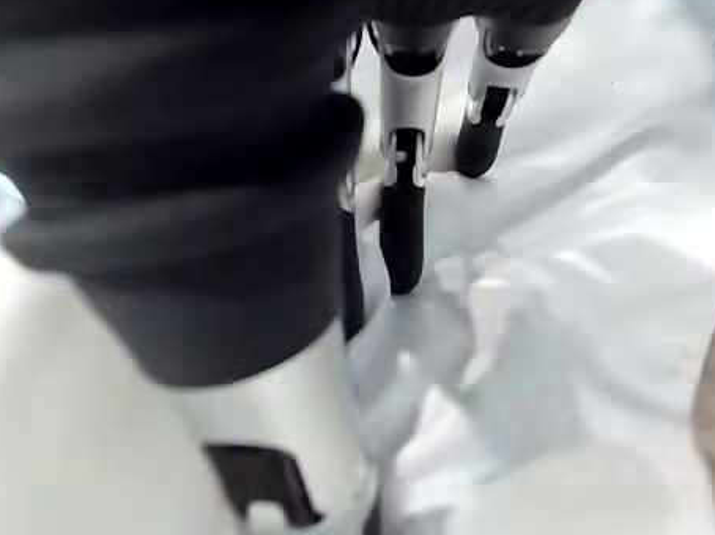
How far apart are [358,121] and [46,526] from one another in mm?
114

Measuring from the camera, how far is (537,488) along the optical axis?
0.293 feet

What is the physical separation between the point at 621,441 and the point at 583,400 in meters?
0.018

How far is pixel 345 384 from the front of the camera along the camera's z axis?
0.282 ft

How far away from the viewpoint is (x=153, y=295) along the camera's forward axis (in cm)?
6.5

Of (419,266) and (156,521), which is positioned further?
(419,266)

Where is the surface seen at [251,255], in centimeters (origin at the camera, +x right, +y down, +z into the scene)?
(-1.3, -0.1, 6.3)

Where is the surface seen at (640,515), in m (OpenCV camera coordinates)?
(0.066, 0.058, 0.109)

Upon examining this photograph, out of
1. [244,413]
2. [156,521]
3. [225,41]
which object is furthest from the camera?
[156,521]

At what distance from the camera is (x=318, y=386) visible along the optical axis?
76 millimetres

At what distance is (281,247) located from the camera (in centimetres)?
6.3

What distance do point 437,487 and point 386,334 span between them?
1.51 inches

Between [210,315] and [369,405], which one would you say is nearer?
[210,315]

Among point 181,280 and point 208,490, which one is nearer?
point 181,280

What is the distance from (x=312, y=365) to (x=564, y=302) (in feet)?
0.308

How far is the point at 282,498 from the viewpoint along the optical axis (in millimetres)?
88

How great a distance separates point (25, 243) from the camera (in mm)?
62

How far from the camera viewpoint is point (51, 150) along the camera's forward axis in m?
0.054

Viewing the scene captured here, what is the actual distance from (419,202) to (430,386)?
0.064 meters

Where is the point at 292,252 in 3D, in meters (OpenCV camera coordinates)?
(-0.008, -0.002, 0.065)

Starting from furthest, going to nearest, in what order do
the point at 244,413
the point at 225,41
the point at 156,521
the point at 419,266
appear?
the point at 419,266 → the point at 156,521 → the point at 244,413 → the point at 225,41

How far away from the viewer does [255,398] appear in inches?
2.95

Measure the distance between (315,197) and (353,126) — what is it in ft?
0.035
